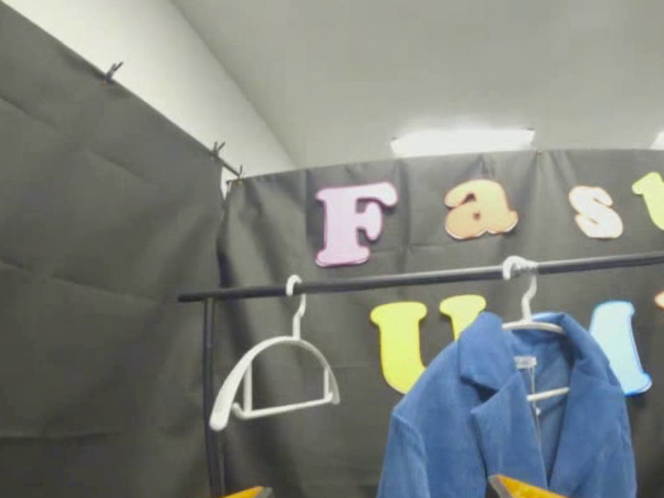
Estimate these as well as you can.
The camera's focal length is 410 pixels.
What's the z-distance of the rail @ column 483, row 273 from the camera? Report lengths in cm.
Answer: 50.4 centimeters
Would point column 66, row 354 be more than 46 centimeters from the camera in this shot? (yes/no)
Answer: yes
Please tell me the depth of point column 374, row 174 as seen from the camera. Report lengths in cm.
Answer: 146.5 centimeters
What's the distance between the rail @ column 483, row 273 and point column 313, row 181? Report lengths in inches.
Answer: 43.5 inches
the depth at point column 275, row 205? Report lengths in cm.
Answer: 150.1 centimeters
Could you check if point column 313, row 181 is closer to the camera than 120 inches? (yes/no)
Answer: yes
